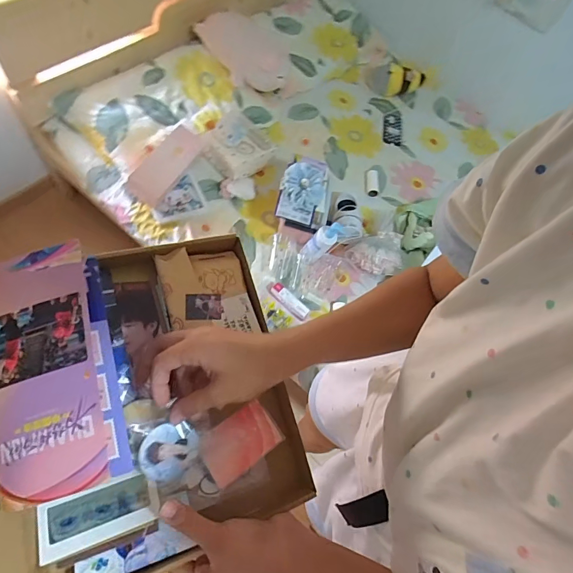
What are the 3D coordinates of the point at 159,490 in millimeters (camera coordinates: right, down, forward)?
(-124, 199, 373)

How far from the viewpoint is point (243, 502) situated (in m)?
0.393

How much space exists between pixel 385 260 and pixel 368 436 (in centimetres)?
79.6

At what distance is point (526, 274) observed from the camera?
0.251 metres

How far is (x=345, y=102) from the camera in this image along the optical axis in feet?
5.142

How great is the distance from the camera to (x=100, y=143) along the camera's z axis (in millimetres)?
1237

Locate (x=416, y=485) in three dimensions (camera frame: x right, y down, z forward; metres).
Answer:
(0.102, 0.156, 0.299)

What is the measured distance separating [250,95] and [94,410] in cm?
137.6

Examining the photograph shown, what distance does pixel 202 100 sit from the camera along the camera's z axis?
4.657 feet

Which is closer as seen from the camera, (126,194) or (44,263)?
(44,263)

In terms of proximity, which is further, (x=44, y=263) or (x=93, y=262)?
(x=93, y=262)

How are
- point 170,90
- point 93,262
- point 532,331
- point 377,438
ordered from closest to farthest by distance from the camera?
1. point 532,331
2. point 93,262
3. point 377,438
4. point 170,90

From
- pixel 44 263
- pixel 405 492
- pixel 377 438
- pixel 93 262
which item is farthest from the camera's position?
pixel 377 438

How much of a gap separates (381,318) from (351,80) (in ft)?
4.995

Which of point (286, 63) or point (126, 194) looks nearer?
point (126, 194)

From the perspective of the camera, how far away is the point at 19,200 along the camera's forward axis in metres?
1.399

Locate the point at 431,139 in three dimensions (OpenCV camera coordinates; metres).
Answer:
(0.591, -0.597, 1.552)

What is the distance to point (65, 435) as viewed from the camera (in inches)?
11.83

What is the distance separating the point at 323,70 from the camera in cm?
157.6

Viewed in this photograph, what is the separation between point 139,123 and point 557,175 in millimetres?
1313

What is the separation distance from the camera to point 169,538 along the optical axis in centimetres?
35.6

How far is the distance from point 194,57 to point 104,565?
1623 millimetres

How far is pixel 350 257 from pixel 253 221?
352 millimetres
